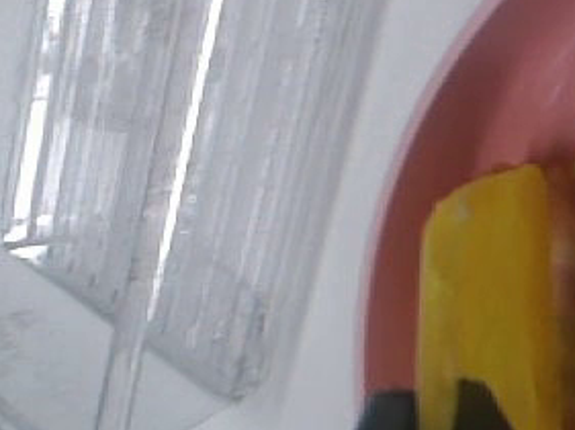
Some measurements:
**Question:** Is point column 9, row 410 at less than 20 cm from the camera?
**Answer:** No.

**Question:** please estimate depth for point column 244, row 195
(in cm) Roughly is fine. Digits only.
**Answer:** 27

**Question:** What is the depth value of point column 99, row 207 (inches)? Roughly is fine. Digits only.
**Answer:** 12

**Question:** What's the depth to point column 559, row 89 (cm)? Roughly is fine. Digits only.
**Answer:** 19

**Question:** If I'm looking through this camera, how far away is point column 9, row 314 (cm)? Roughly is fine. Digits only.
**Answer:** 32

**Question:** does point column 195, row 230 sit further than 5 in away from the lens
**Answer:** Yes.

